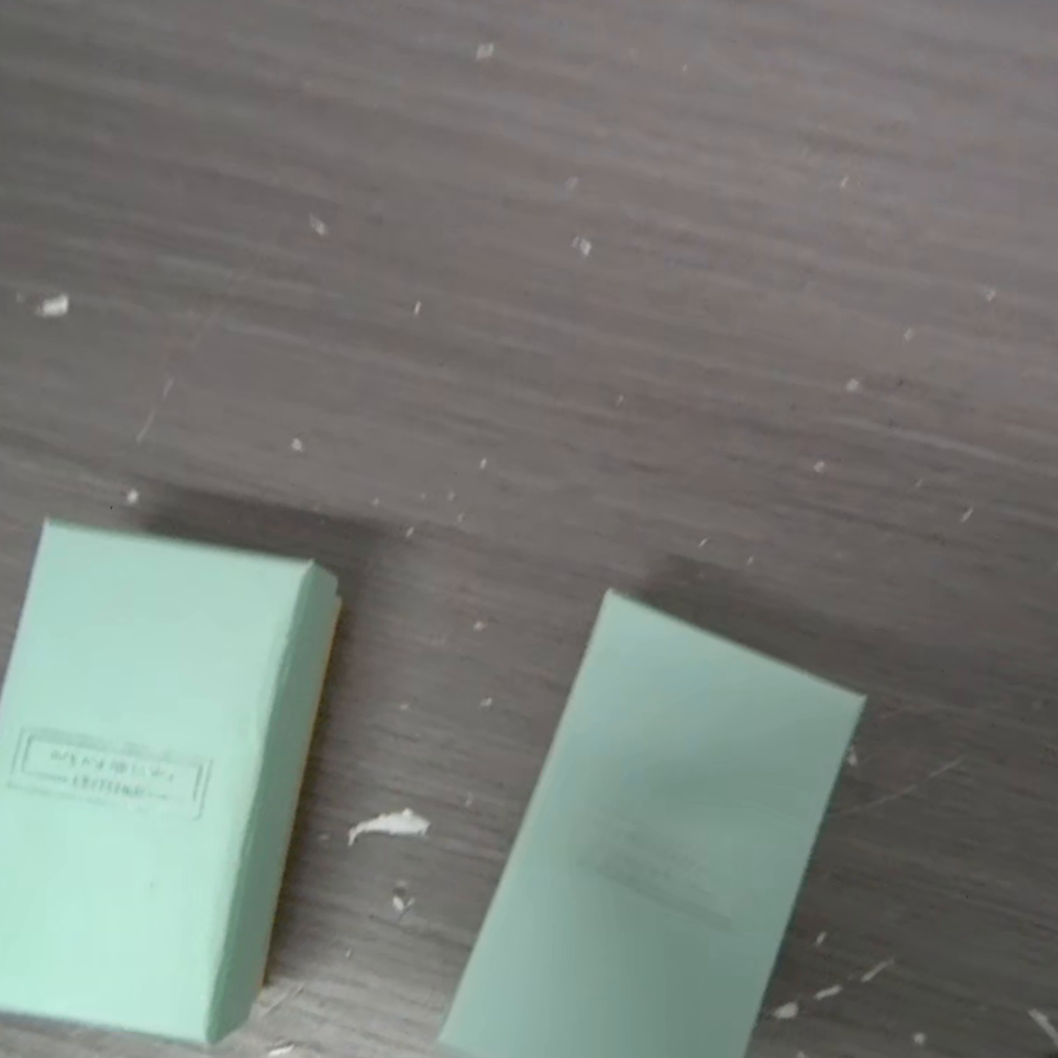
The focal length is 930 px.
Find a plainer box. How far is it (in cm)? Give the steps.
Location: (655, 857)
Opposite edges: (518, 827), (787, 929)
Size in the image = √((787 - 518)² + (929 - 827)²) = 288 px
Real size ≈ 4.8 cm
Depth = focal length · real size / size in the image = 930 · 4.8 / 288 = 15.5 cm
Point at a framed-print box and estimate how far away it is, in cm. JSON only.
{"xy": [127, 778], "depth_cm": 16.4}
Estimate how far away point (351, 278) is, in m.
0.21
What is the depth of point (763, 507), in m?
0.20
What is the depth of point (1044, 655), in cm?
19.3
